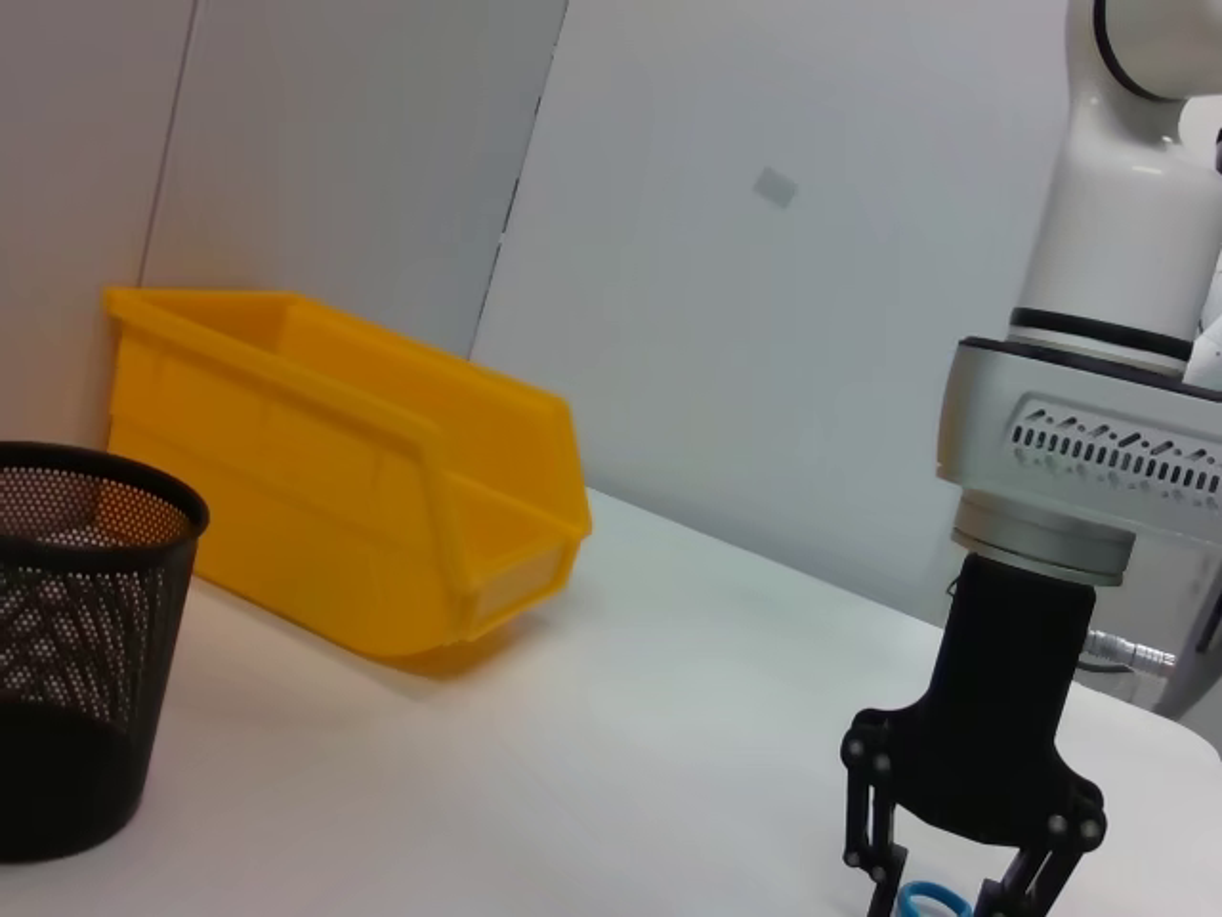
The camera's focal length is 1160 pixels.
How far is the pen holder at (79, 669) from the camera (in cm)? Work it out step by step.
Physical size ≈ 12.4 cm
Opposite edges: (105, 453), (105, 841)
Size in the image = 841 − 453 = 388 px
Distance from the camera = focal length × physical size / size in the image = 1160 × 12.4 / 388 = 37.1 cm
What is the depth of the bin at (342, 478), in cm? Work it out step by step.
Physical size ≈ 24.0 cm
Opposite edges: (109, 390), (572, 569)
Size in the image = √((572 − 109)² + (569 − 390)²) = 496 px
Distance from the camera = focal length × physical size / size in the image = 1160 × 24.0 / 496 = 56.1 cm
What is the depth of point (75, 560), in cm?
32.0
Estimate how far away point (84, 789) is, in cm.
35.3
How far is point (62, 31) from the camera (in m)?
0.469
